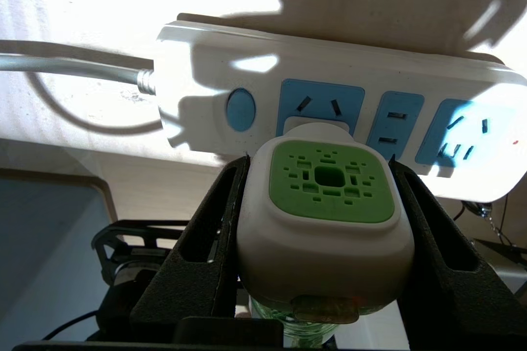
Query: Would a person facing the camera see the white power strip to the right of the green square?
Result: No.
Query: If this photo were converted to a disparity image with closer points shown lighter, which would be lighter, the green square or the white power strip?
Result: The green square.
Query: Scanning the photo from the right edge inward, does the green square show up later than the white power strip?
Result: Yes.
